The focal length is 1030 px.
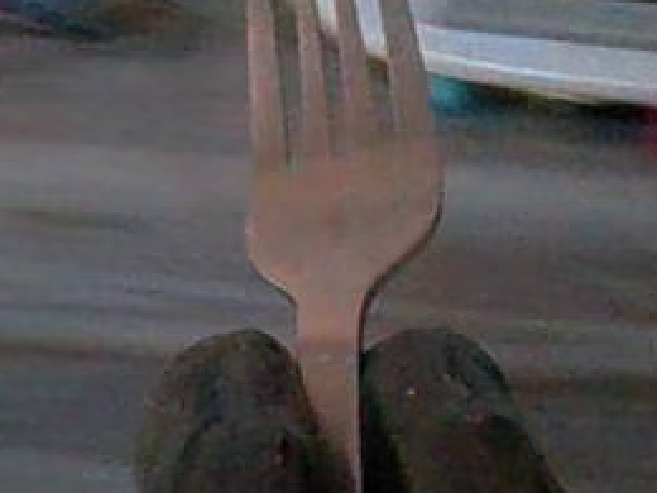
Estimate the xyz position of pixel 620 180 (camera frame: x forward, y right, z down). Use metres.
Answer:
(0.341, 0.094, -0.021)

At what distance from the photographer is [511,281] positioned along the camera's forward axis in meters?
0.269

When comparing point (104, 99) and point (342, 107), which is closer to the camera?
point (342, 107)

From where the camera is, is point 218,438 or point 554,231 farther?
point 554,231

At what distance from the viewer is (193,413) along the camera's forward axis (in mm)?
78

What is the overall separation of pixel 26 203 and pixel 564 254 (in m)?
0.153

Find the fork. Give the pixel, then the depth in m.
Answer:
(327, 158), 0.121 m

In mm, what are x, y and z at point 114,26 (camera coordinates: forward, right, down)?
(459, -97, -98)

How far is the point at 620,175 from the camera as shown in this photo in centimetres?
34.3

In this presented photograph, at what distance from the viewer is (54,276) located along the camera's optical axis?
0.252m

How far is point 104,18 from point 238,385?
0.410 m

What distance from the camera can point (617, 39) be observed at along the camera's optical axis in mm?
392

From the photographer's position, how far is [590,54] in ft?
1.292

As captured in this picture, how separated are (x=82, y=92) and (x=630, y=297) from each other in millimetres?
214

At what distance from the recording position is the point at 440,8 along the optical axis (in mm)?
404

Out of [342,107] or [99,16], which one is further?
[99,16]

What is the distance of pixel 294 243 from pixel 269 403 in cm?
3.4

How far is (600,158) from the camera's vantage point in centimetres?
35.5
